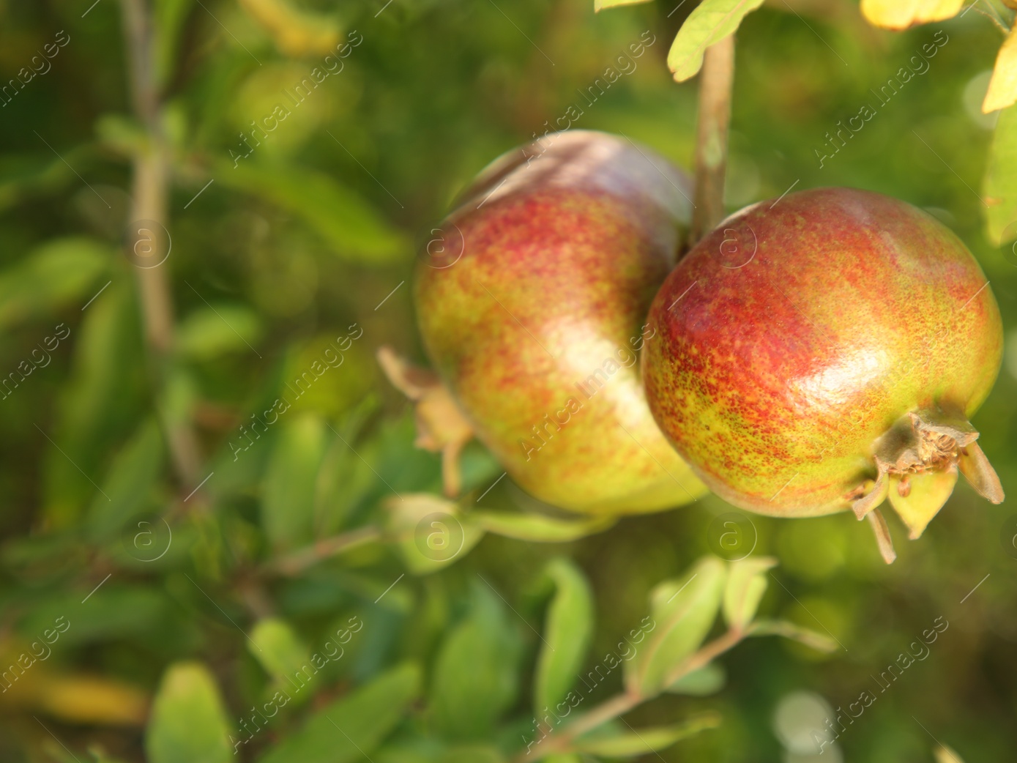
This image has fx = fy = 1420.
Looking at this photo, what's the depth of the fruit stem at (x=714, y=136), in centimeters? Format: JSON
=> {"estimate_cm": 29.7}
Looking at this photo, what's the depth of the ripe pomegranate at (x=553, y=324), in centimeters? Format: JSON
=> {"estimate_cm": 30.2}
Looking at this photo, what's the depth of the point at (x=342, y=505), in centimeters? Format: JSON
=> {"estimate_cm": 37.2}
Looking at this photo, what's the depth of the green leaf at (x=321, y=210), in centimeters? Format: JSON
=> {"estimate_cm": 40.0}
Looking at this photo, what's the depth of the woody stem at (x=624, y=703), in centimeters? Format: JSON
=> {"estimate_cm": 31.7}
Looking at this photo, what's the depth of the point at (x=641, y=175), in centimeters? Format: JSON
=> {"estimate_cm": 32.4}
